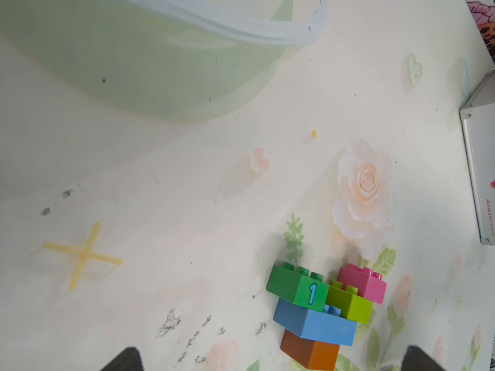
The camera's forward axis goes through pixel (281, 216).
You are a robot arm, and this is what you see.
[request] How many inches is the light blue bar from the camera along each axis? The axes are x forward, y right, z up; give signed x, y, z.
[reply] (7.7, 1.1, -3.0)
